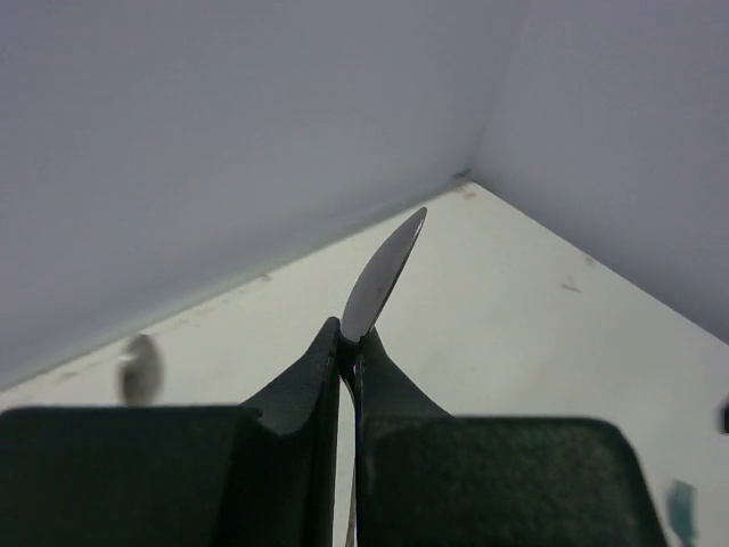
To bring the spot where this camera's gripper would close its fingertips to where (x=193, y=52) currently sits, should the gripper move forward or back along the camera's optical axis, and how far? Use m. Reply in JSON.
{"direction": "forward", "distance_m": 0.232}

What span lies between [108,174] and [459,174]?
0.616 meters

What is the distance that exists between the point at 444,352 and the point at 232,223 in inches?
11.63

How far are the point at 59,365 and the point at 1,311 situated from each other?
0.072 meters

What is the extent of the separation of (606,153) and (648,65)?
126 mm

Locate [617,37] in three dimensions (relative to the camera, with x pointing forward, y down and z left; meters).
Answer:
(0.607, -0.332, -0.341)

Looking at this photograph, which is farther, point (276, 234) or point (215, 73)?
point (276, 234)

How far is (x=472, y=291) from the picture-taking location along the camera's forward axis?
0.602 metres

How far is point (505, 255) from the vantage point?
26.32 inches

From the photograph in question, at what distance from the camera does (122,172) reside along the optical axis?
403mm

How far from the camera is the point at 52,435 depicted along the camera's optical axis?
3.3cm

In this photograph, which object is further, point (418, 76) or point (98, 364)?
point (418, 76)

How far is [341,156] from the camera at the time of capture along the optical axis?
59.3cm

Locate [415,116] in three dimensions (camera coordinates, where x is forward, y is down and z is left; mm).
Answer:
(648, -234, -64)

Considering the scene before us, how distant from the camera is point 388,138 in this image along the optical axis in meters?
0.636

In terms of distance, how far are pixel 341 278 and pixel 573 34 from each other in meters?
0.495

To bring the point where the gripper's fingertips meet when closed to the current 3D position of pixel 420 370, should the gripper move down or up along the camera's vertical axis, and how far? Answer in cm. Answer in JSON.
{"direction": "down", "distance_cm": 8.0}

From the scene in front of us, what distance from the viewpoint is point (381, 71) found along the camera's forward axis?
54.7 cm

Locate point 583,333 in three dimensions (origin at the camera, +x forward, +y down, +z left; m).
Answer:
(0.575, 0.073, -0.276)

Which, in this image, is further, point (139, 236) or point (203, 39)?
point (139, 236)

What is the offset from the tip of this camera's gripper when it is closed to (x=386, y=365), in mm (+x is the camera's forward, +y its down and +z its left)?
(-39, -3, -12)

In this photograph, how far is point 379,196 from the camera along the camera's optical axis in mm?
713

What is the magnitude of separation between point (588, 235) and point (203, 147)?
61.0 centimetres

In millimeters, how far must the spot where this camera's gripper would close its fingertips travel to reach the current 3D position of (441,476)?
117

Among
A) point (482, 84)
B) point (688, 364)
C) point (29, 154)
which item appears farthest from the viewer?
point (482, 84)

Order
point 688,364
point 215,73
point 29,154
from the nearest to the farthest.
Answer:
point 29,154 → point 215,73 → point 688,364

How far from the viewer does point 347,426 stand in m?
0.436
